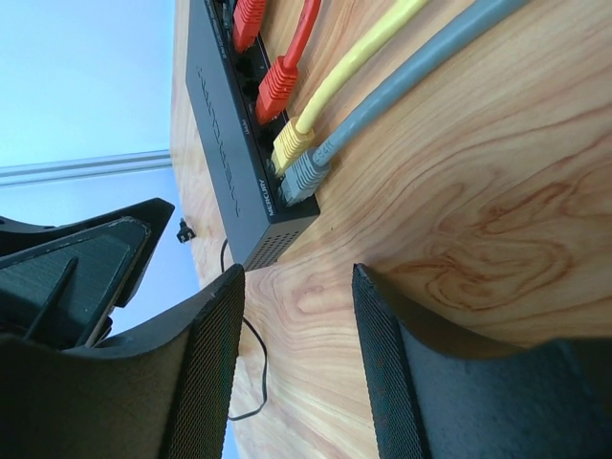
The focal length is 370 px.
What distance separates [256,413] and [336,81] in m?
0.40

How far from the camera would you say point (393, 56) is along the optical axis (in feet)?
0.36

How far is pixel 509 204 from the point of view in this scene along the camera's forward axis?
8.4 cm

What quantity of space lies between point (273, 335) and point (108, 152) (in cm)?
61.5

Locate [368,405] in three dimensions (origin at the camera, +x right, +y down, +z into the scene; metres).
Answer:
(0.030, 0.081, 0.167)

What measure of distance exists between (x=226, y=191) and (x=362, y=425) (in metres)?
0.15

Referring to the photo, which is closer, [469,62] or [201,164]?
[469,62]

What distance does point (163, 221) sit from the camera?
22.1cm

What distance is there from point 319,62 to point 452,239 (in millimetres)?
91

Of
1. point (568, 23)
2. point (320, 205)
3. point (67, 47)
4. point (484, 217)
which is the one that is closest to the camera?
point (568, 23)

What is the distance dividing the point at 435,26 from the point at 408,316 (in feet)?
0.24

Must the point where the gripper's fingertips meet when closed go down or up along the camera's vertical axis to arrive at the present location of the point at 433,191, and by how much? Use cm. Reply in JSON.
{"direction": "up", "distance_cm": 3.1}

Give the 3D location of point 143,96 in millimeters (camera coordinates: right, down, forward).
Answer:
(-247, -206, 576)

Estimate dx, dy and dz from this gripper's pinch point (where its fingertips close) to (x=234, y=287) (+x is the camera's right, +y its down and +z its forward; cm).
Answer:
(-2.2, 0.0, -2.2)

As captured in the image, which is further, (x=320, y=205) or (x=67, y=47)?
(x=67, y=47)

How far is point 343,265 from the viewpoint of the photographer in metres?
0.16

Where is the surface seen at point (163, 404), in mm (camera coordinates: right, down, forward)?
(-24, 31, 64)

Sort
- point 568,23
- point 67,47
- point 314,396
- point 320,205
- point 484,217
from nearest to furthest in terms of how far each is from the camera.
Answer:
point 568,23
point 484,217
point 320,205
point 314,396
point 67,47

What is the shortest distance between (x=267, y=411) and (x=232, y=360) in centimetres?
28.4

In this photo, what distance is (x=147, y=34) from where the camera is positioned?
1.503ft

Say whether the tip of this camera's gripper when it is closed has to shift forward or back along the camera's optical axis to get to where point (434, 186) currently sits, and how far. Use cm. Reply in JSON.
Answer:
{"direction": "back", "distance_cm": 4.5}

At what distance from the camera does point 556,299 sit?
0.08m

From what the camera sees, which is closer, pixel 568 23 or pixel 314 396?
pixel 568 23

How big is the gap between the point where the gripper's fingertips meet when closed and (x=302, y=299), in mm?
75

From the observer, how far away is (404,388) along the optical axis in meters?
0.08

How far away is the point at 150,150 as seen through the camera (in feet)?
2.52

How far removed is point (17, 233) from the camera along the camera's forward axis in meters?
0.21
